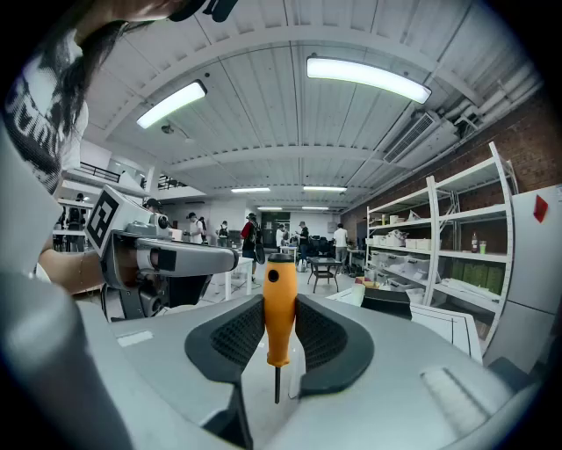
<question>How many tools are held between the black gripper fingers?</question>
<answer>There is one tool between the fingers.</answer>
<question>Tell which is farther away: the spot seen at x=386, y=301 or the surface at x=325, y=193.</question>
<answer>surface at x=325, y=193</answer>
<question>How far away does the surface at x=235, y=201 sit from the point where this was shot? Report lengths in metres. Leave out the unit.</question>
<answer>5.15</answer>
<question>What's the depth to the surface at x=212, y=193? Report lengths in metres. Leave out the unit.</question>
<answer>4.83</answer>
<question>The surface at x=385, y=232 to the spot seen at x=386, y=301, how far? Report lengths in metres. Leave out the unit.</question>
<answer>3.29</answer>
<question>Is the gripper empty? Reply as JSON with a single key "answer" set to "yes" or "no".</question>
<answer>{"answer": "no"}</answer>
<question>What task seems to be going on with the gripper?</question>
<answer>Holding a tool upright</answer>
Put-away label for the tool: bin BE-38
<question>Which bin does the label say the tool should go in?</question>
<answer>Bin BE-38</answer>
